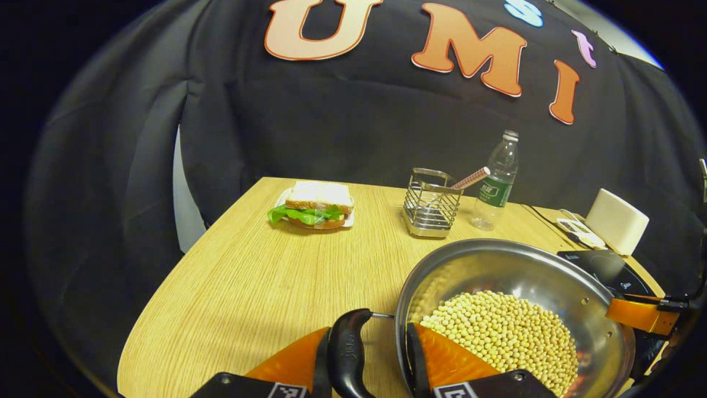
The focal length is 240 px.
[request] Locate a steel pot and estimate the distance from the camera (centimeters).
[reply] x=507, y=268, 22.0 cm
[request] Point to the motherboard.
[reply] I don't see the motherboard anywhere in the frame.
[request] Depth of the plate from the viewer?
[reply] about 37.6 cm
